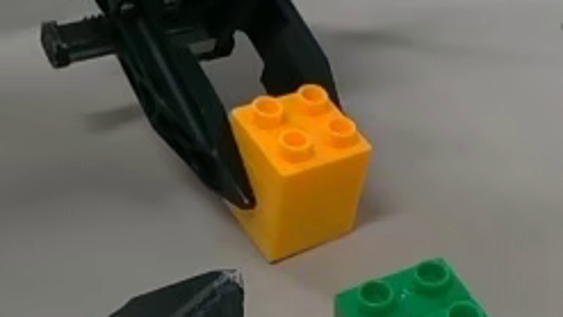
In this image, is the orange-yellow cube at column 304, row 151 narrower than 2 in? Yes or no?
Yes
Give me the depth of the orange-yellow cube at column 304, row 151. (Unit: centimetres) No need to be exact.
It's about 25 cm away.
